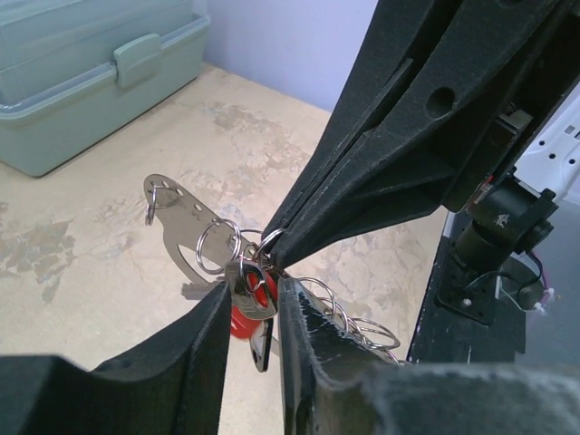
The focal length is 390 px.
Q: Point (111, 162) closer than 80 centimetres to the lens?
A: yes
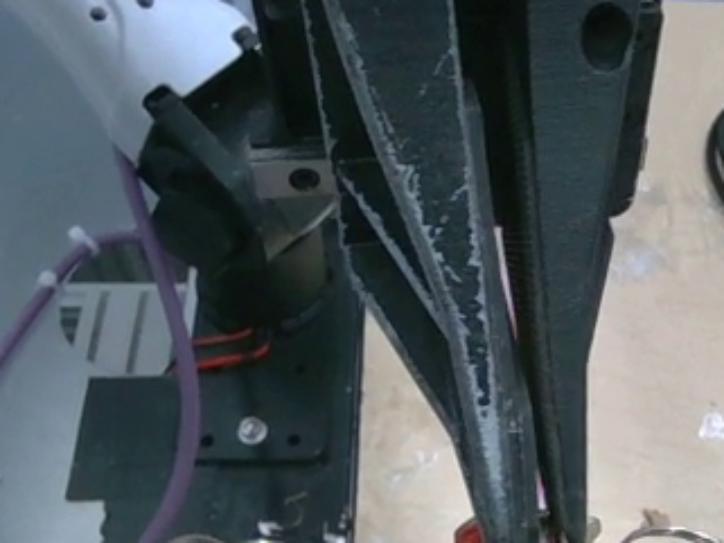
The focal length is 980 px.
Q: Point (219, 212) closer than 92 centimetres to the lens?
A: yes
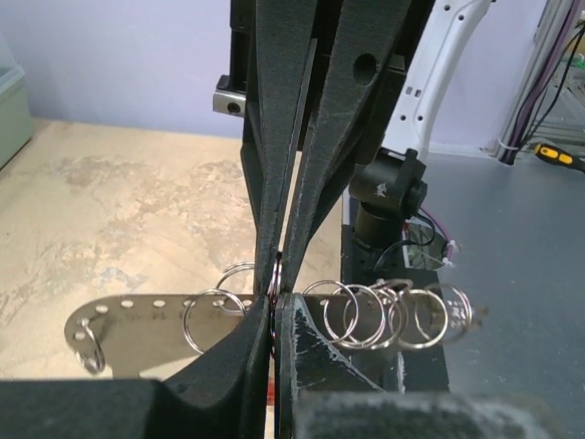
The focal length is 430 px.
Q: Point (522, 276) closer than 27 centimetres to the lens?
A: no
